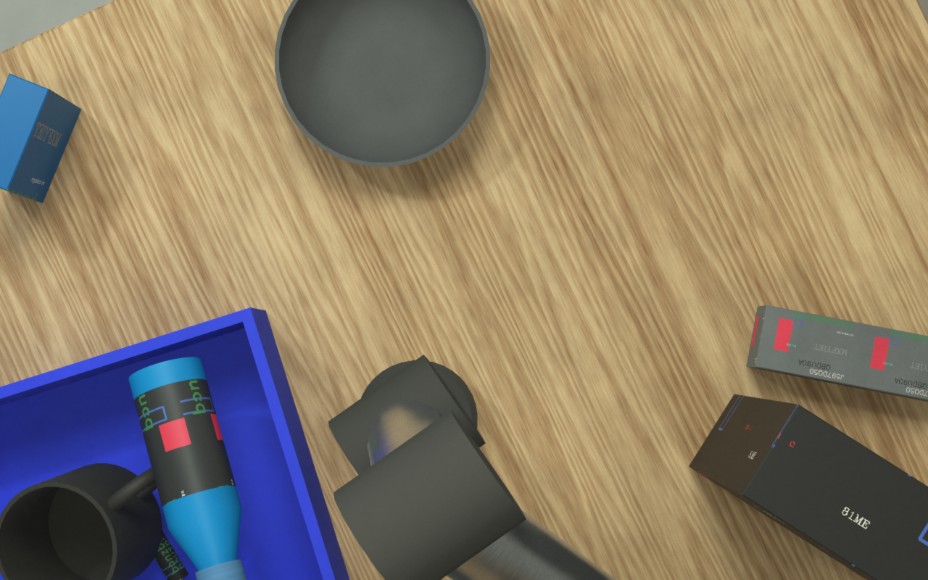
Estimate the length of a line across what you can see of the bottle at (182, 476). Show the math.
Real size ≈ 4.8 cm
Opposite edges: (155, 483), (229, 464)
Size in pixels = √((229 − 155)² + (483 − 464)²) = 76 px
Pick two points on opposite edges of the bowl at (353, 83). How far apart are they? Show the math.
Real size ≈ 14.4 cm
Opposite edges: (277, 83), (487, 83)
Size in pixels = 487 − 277 = 210 px
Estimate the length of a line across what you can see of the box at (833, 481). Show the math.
Real size ≈ 6.2 cm
Opposite edges: (799, 536), (858, 442)
Size in pixels = √((858 − 799)² + (536 − 442)²) = 111 px
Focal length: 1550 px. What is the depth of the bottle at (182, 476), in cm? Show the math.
Distance from the camera = focal length × real size / size in pixels = 1550 × 4.8 / 76 = 97.9 cm
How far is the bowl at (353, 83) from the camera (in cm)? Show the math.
Distance from the camera = focal length × real size / size in pixels = 1550 × 14.4 / 210 = 106.3 cm
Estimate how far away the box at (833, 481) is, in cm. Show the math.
Distance from the camera = focal length × real size / size in pixels = 1550 × 6.2 / 111 = 86.6 cm
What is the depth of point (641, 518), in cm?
108.7
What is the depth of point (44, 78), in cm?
110.4
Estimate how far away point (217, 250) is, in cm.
109.8
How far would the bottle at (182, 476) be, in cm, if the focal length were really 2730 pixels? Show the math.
Distance from the camera = focal length × real size / size in pixels = 2730 × 4.8 / 76 = 172.4 cm
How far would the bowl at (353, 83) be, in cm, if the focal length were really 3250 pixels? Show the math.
Distance from the camera = focal length × real size / size in pixels = 3250 × 14.4 / 210 = 222.9 cm
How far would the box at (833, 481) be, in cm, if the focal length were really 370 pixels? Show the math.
Distance from the camera = focal length × real size / size in pixels = 370 × 6.2 / 111 = 20.7 cm
